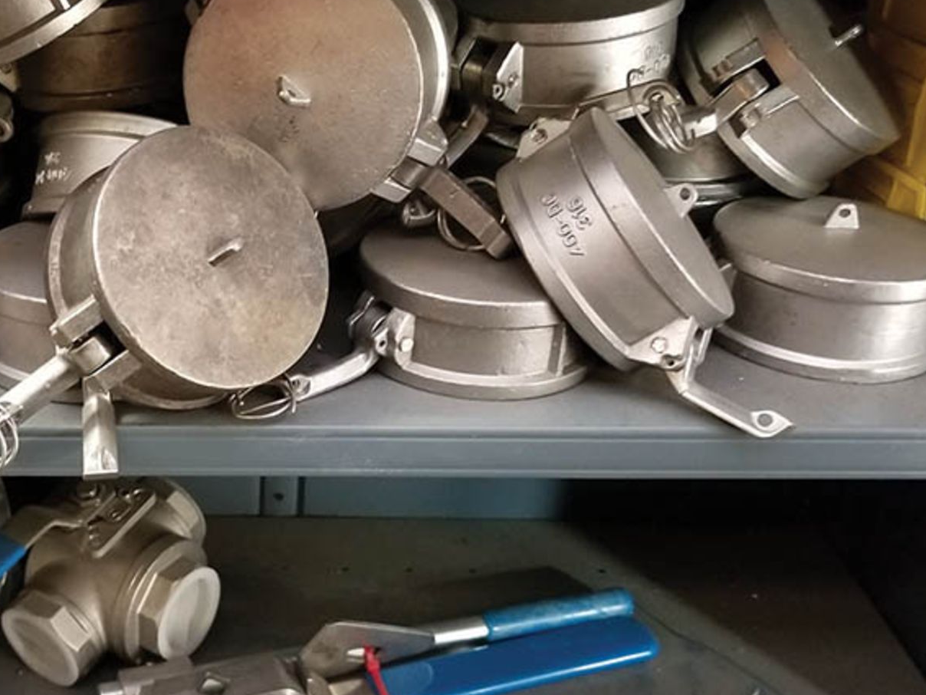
**Question:** What's the distance from my viewpoint to the blue-handled lever seen at (458,632), in millimeters?
**Answer:** 1100 millimeters

**Question:** What is the true 3D distance from the stainless steel dust cap seen at (162,292) to the blue-handled lever seen at (458,632), in millimeters?
**Answer:** 352 millimeters

**Question:** What's the spatial distance between the spot at pixel (73,290) and the spot at pixel (788,316), in millimeters?
**Answer:** 362 millimeters

**Question:** What's the distance from my viewpoint to the stainless steel dust cap seen at (162,292), in millimeters?
**Answer:** 852 millimeters

**Question:** Measure the straight-line distance from the spot at pixel (293,683) to the spot at pixel (621,37). [millimeters]
**Answer:** 393 millimeters

**Question:** What depth would a depth sensor at the camera report for the spot at pixel (621,37), in millimeters?
**Answer:** 943 millimeters

**Question:** What's the depth to the spot at pixel (788,316), in millimeters?
**Answer:** 940 millimeters

